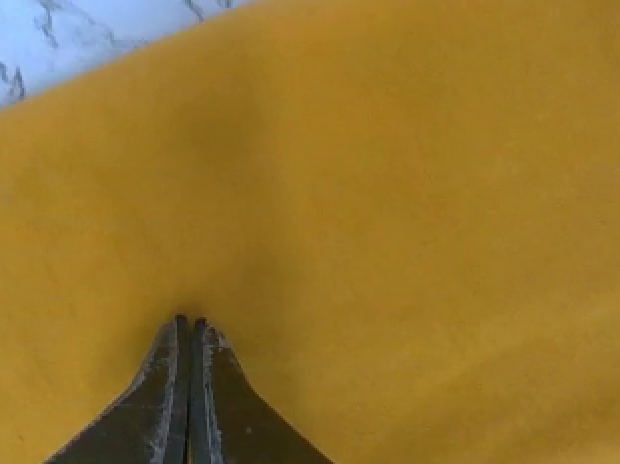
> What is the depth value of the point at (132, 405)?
approx. 10.0 cm
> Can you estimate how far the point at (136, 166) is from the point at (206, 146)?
approx. 1.4 cm
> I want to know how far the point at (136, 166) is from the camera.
approx. 14.4 cm
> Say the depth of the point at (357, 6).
approx. 14.6 cm
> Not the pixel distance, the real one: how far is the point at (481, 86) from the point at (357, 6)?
approx. 2.7 cm
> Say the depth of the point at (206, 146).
approx. 14.5 cm
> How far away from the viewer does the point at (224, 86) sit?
approx. 14.4 cm
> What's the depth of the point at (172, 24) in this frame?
approx. 14.7 cm
